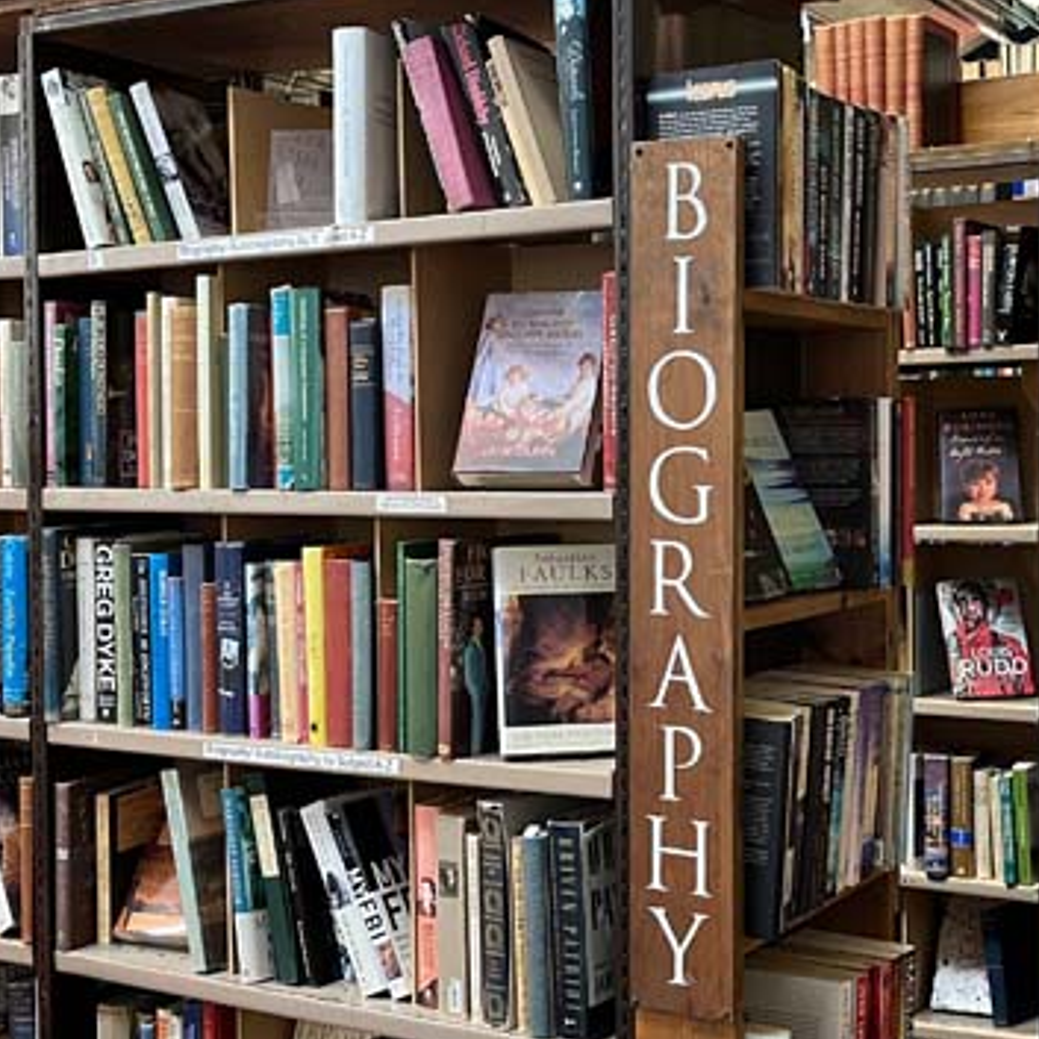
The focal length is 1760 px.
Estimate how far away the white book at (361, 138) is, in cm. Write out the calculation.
Edges: (363, 26), (366, 223)
Physical span ≈ 27.3 cm
Span in the image = √((366 − 363)² + (223 − 26)²) = 197 px
Distance from the camera = focal length × physical span / span in the image = 1760 × 27.3 / 197 = 243.9 cm
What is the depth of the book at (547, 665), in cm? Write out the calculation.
Edges: (552, 544), (559, 757)
Physical span ≈ 28.4 cm
Span in the image = √((559 − 552)² + (757 − 544)²) = 213 px
Distance from the camera = focal length × physical span / span in the image = 1760 × 28.4 / 213 = 234.7 cm
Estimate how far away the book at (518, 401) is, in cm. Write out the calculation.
Edges: (527, 291), (527, 489)
Physical span ≈ 26.7 cm
Span in the image = 489 − 291 = 198 px
Distance from the camera = focal length × physical span / span in the image = 1760 × 26.7 / 198 = 237.3 cm
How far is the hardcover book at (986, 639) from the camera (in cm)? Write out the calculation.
Edges: (986, 579), (986, 701)
Physical span ≈ 27.1 cm
Span in the image = 701 − 579 = 122 px
Distance from the camera = focal length × physical span / span in the image = 1760 × 27.1 / 122 = 391.0 cm
